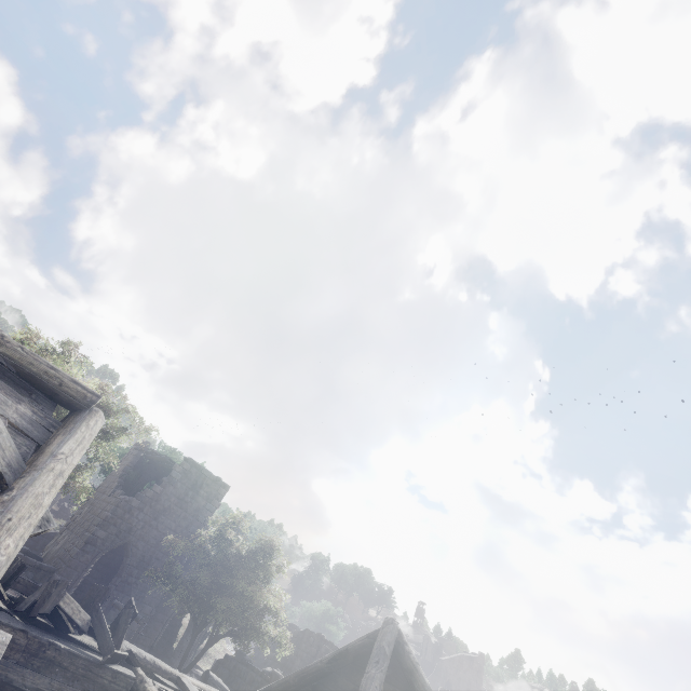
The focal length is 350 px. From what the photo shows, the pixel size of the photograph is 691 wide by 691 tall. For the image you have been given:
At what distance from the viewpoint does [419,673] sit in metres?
8.18

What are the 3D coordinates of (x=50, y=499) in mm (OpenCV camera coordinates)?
(-3269, 1703, 3824)

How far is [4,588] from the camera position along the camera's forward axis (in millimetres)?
7160

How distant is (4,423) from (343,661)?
1019 centimetres

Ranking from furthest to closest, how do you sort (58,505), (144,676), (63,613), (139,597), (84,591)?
(58,505)
(84,591)
(139,597)
(144,676)
(63,613)

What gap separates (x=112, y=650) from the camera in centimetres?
693

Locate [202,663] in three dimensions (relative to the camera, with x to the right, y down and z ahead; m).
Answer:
(-13.16, 29.25, 31.78)

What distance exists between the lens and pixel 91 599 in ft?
29.0

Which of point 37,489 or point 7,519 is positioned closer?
point 7,519

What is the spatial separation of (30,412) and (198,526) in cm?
2303

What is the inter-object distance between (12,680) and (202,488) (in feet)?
65.0

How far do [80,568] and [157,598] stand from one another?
5.04 m

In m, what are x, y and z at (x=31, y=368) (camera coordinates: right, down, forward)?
(-4.81, 0.36, 5.30)

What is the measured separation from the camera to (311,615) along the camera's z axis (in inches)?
3120

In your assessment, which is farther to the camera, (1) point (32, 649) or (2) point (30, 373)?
(1) point (32, 649)

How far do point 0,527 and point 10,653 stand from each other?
5.36 metres

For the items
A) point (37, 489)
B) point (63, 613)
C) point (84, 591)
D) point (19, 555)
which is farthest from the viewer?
point (84, 591)

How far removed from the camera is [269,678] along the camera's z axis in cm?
1447

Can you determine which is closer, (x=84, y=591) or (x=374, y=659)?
(x=374, y=659)

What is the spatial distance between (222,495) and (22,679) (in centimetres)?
2060

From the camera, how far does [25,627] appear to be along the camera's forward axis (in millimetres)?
6141

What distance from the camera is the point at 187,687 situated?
28.8 ft

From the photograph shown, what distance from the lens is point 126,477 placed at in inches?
952
